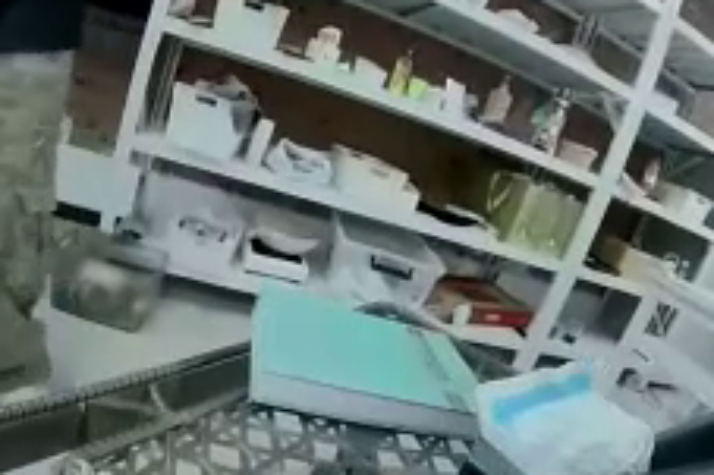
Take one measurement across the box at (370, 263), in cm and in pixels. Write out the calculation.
Actual size ~ 41.3 cm
Endpoints: (333, 255), (437, 278)
Size in the image = sqrt((437 - 333)**2 + (278 - 255)**2) = 107 px
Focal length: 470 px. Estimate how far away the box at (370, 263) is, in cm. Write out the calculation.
Distance from the camera = focal length * actual size / size in the image = 470 * 41.3 / 107 = 181.4 cm
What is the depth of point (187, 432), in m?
0.361
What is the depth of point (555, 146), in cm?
198.2
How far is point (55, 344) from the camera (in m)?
1.369
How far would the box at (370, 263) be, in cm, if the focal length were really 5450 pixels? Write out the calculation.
Distance from the camera = focal length * actual size / size in the image = 5450 * 41.3 / 107 = 2103.6 cm
